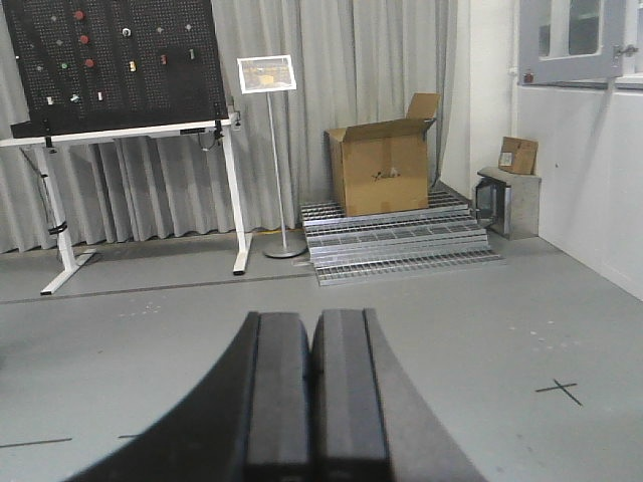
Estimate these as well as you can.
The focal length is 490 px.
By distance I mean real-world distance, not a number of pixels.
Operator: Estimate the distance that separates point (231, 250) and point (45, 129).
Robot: Around 122cm
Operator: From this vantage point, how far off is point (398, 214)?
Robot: Around 287cm
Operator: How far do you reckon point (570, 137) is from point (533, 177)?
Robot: Around 37cm
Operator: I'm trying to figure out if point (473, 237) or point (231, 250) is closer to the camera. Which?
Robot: Point (473, 237)
